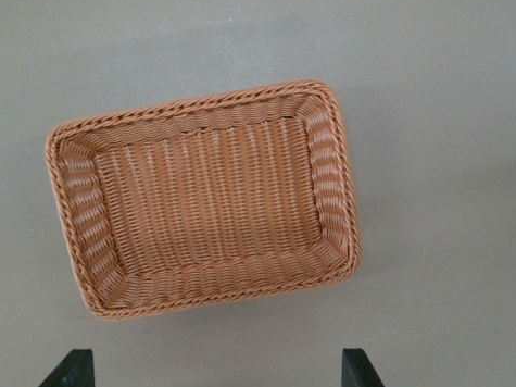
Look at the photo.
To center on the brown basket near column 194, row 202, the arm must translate left.
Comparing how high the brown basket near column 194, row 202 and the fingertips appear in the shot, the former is higher.
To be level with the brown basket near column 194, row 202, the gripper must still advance 38.3 cm.
